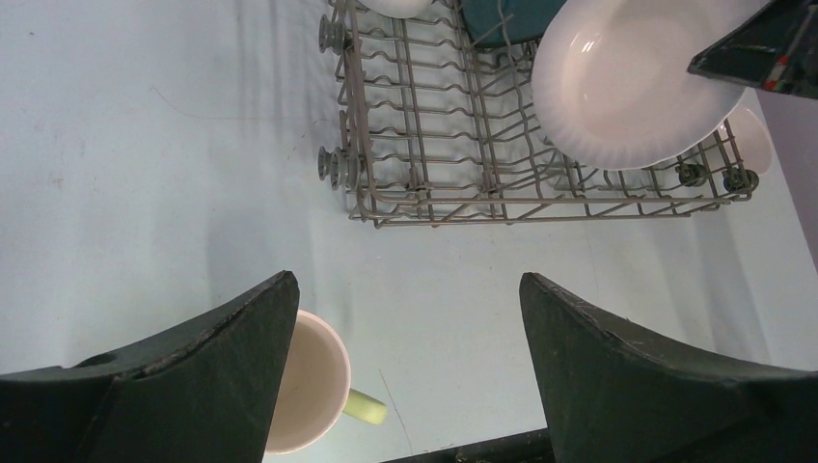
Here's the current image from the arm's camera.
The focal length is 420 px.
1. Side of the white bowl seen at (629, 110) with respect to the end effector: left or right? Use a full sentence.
Compared with the jaws, the white bowl seen at (629, 110) is off to the right.
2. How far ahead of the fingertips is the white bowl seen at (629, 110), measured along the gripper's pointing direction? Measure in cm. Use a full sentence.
Looking down the gripper's axis, the fingertips are behind the white bowl seen at (629, 110) by 24.3 cm.
